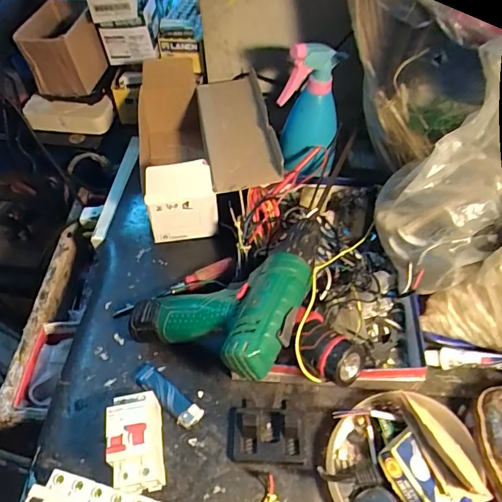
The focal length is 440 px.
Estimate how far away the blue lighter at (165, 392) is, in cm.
44.5
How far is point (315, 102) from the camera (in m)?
0.511
